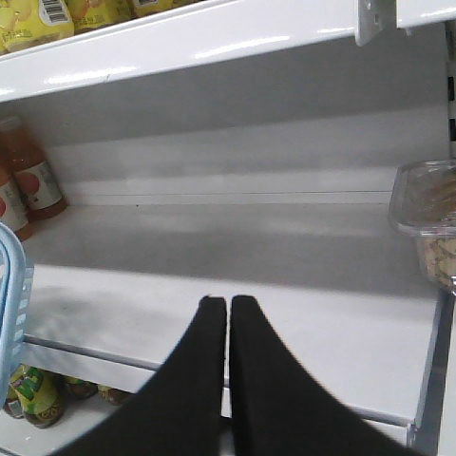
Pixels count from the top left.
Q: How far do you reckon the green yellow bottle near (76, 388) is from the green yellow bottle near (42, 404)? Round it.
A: Roughly 3 inches in a straight line.
